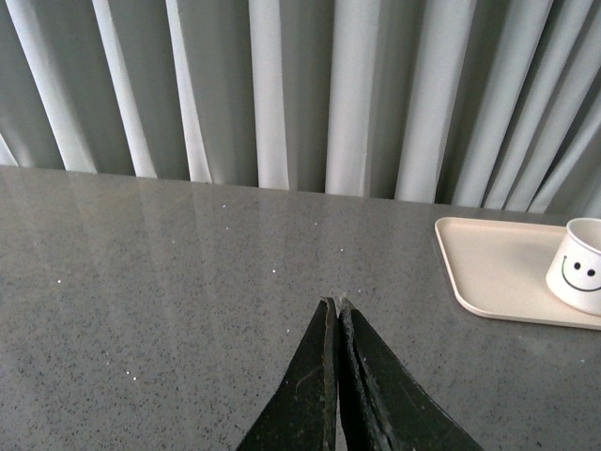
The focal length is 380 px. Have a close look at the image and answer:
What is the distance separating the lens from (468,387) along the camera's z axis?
352mm

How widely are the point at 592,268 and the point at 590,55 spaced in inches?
11.64

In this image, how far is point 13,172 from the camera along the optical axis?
2.495 feet

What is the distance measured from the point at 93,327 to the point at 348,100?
47.1 cm

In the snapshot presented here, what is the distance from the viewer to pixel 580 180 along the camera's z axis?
0.63m

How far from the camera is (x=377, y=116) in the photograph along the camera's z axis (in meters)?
0.61

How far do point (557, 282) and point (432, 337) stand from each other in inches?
7.38

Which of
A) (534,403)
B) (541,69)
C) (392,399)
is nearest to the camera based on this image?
(392,399)

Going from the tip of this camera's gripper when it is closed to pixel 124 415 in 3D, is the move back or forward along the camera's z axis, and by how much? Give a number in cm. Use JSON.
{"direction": "forward", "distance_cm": 21.9}

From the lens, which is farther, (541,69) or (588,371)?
(541,69)

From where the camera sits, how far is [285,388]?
0.07m

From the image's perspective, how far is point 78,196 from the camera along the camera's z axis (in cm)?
67.4

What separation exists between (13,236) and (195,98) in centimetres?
35.1

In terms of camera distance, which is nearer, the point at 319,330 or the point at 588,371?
the point at 319,330

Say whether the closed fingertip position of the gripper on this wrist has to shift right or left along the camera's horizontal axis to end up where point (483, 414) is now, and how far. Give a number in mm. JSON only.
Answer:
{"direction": "right", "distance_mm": 154}

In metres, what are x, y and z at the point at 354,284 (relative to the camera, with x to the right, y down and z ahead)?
(0.070, 0.067, 0.476)

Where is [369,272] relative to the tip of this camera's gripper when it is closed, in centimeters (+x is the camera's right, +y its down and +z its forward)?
(8.4, 3.3, 39.8)

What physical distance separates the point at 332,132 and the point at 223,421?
0.47m

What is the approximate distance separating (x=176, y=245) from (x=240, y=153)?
245mm

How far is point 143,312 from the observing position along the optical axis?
16.86 inches

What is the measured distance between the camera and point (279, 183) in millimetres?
702

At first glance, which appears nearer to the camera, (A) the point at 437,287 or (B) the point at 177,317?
(B) the point at 177,317

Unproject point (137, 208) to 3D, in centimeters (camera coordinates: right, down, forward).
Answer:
(-27.9, -3.9, 64.4)

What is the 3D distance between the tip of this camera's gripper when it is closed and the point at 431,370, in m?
0.31

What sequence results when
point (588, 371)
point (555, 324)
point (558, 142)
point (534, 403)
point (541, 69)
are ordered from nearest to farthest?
point (534, 403) < point (588, 371) < point (555, 324) < point (541, 69) < point (558, 142)

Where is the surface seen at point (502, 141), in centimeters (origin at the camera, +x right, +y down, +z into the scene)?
(33.0, -14.6, 60.5)

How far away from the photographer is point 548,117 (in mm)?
559
